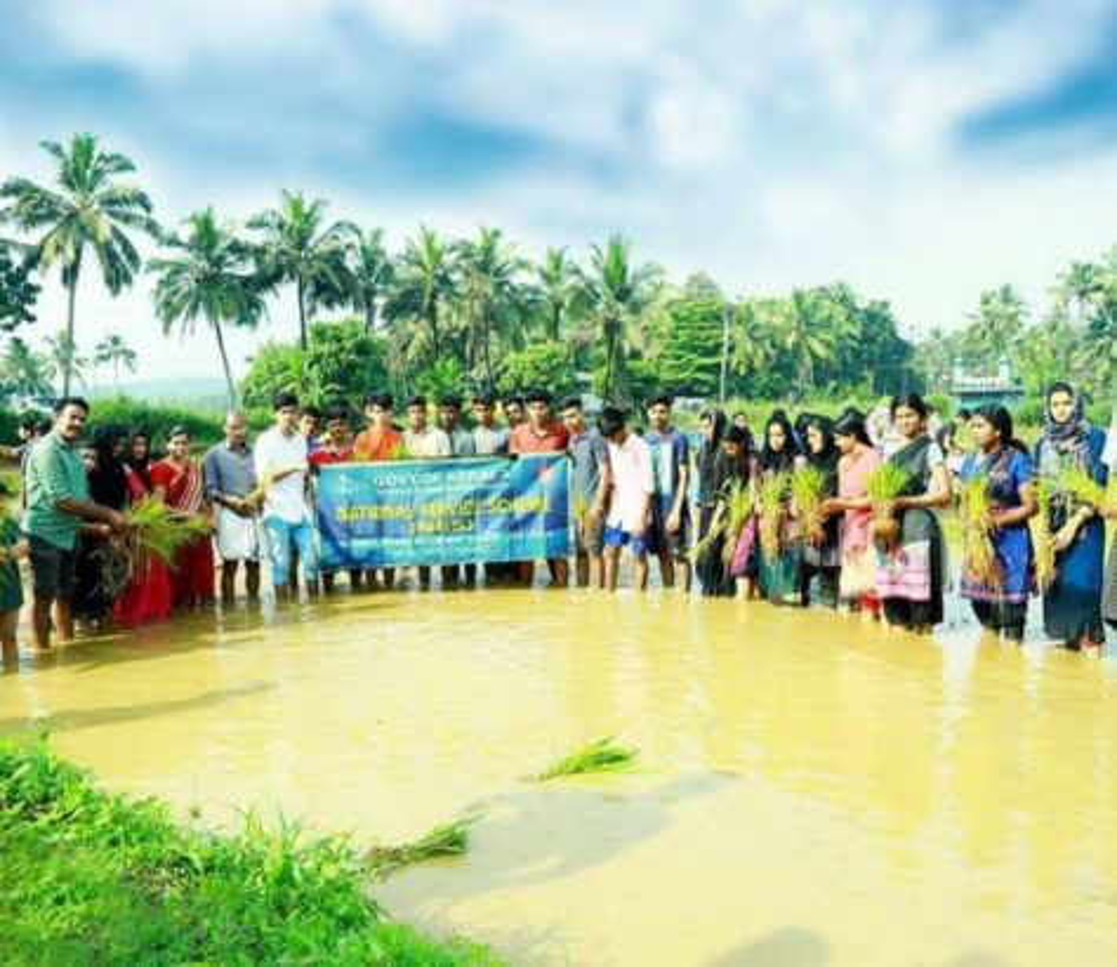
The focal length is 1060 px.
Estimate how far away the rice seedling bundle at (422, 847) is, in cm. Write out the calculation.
Edges: (363, 861), (469, 834)
Physical size: about 34.2 cm
Size in pixels = sqrt((469 - 363)^2 + (861 - 834)^2) = 109 px
Depth = focal length * physical size / size in pixels = 1060 * 34.2 / 109 = 332.6 cm
